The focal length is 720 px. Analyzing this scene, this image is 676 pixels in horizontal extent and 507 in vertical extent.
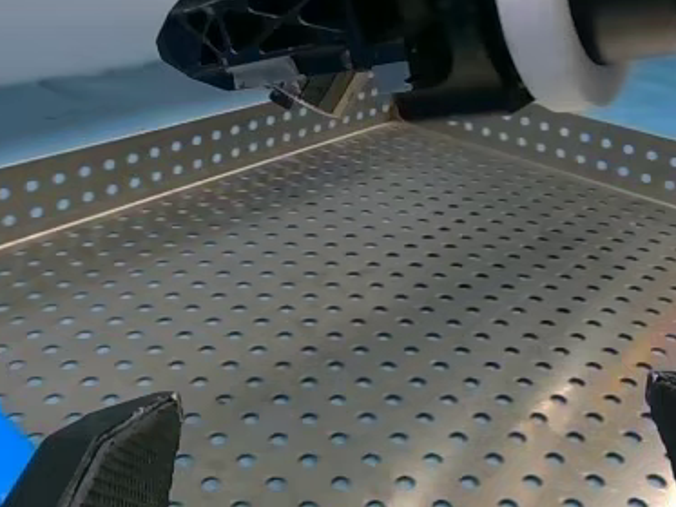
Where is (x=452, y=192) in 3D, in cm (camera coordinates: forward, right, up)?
(43.5, 6.9, 3.6)

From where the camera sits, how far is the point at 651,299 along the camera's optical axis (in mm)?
335

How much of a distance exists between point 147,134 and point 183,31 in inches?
9.08

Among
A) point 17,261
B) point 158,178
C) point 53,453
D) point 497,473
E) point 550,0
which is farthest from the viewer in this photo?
point 158,178

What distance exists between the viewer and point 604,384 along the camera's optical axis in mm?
276

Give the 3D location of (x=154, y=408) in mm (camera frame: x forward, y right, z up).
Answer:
(96, -25, -21)

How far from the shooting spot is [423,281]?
33.9 cm

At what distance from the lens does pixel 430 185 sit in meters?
0.44

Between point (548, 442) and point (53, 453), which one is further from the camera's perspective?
point (548, 442)

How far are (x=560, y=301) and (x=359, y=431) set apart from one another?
0.435ft

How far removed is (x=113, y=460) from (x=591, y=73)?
0.352 ft

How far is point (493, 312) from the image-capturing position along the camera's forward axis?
31.9 centimetres

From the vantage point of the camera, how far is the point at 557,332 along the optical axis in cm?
30.6

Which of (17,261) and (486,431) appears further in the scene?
(17,261)

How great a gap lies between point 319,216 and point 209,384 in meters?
0.15

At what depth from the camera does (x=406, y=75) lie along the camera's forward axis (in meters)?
0.15

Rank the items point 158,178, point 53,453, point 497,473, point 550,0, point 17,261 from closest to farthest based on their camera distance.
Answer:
point 53,453, point 550,0, point 497,473, point 17,261, point 158,178

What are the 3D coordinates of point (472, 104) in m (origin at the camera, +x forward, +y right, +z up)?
(0.151, 0.028, 0.031)

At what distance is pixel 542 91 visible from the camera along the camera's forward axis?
13.6 centimetres

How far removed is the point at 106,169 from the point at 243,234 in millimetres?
83

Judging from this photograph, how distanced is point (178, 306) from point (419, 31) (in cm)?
20.3

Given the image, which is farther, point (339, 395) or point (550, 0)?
point (339, 395)

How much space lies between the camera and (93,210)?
388 millimetres
